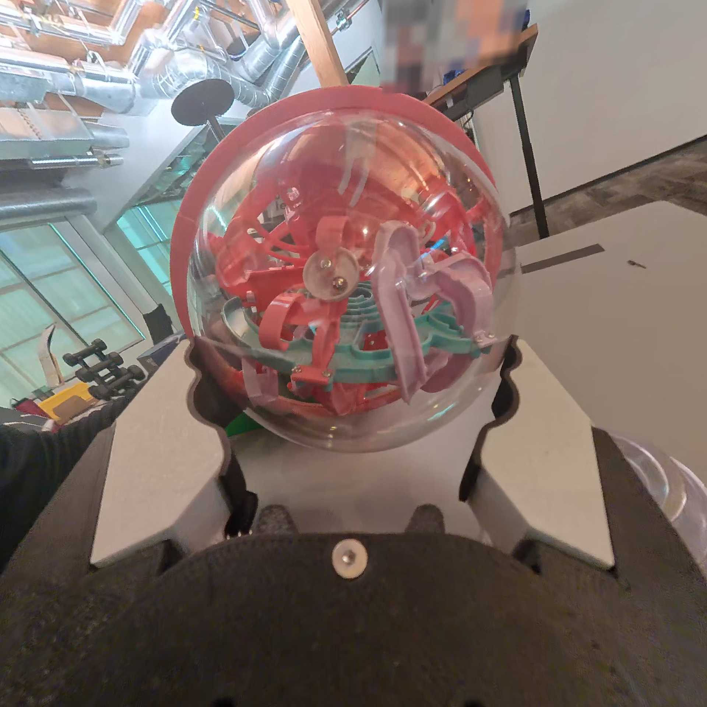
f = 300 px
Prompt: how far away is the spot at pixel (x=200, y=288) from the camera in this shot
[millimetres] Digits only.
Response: 120

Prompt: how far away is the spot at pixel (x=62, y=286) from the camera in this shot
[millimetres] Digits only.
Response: 4426

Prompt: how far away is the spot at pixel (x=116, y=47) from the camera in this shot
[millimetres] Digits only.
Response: 2689

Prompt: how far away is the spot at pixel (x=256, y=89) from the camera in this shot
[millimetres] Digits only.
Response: 3185

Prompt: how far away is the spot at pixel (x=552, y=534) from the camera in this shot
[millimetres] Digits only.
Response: 57

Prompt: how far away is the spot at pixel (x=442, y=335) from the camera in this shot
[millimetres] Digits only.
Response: 107

